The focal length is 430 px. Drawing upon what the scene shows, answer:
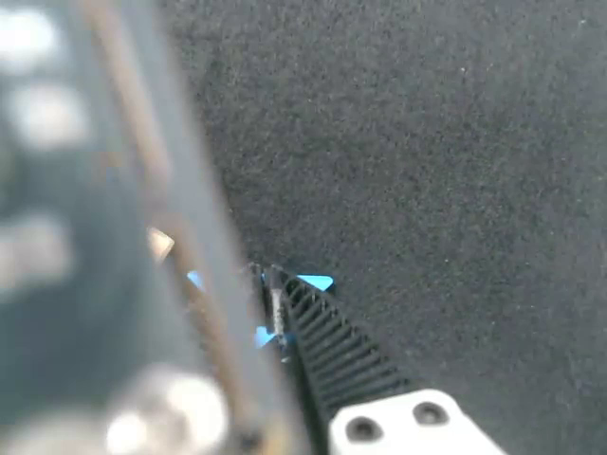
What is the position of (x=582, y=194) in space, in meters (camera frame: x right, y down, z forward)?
(0.104, -0.010, 0.158)

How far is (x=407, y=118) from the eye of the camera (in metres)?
0.153

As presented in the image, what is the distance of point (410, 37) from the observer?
0.152 meters

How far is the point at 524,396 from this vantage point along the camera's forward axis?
0.157 m

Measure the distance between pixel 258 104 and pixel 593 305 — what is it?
142 millimetres

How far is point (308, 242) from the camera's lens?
0.494 feet

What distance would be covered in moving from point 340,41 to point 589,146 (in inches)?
3.88

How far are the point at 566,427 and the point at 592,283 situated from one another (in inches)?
2.13

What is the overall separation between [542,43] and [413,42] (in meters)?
0.048

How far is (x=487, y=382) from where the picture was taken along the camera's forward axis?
15.6 centimetres

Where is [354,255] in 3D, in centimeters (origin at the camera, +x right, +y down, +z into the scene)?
(2.0, 1.2, 15.2)

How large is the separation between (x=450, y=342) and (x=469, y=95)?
8.9 centimetres

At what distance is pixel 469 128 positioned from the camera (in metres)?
0.155

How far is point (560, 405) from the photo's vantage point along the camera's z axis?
0.158 metres

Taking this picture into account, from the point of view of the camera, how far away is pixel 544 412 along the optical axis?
0.158 meters

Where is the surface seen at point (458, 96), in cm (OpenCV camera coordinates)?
(5.7, -4.4, 15.4)

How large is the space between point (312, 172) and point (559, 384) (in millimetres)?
119

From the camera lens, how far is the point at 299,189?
0.150 m
